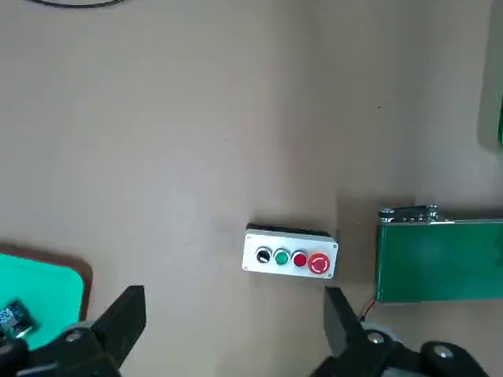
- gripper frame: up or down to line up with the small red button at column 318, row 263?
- down
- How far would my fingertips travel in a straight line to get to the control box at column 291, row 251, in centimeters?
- 40.9 centimeters
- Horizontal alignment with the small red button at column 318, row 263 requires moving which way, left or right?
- right
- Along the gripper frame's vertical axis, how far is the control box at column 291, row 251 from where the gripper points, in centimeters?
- 10.6 centimeters down
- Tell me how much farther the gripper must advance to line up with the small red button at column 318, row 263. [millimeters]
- 372 millimeters
